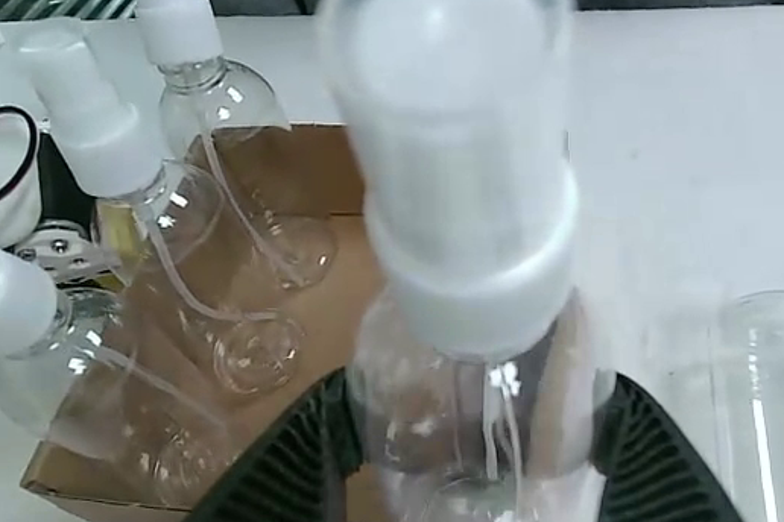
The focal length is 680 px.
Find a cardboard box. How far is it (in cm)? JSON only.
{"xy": [303, 170], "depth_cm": 30.8}
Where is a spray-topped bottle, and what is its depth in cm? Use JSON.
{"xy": [93, 113], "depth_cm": 20.3}
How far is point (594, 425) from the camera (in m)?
0.123
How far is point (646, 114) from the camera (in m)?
0.352
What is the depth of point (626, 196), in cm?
32.0
